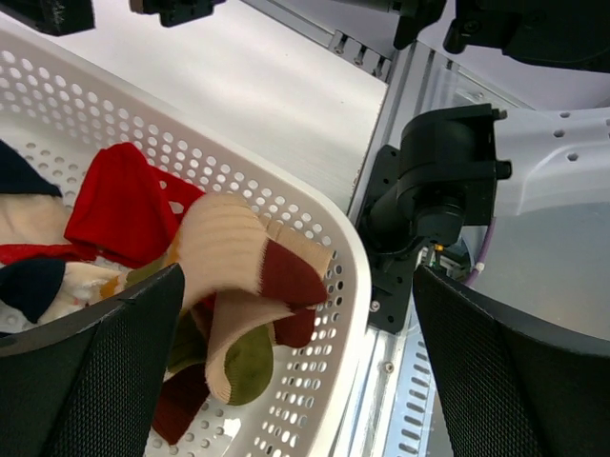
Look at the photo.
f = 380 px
Of the point at (506, 251) and the point at (230, 154), which has the smaller depth?
A: the point at (506, 251)
B: the point at (230, 154)
Answer: B
The point at (537, 404) or the point at (405, 428), which one's closer?
A: the point at (537, 404)
B: the point at (405, 428)
Answer: A
Is it the point at (37, 332) or the point at (528, 287) that's farther from the camera?
A: the point at (37, 332)
B: the point at (528, 287)
Answer: B
In this picture, how far from the camera is the point at (314, 171)?
A: 0.73 meters
B: 0.38 meters
Answer: B
Could you work out the distance between the point at (314, 171) and the point at (537, 404)?
A: 0.33 meters
B: 1.47 meters
C: 0.69 meters
D: 0.15 meters
Answer: A
How long would a straight line from the point at (37, 332) to the point at (230, 154) be?
A: 0.09 meters
B: 0.20 meters
C: 0.14 meters
D: 0.06 meters
Answer: B
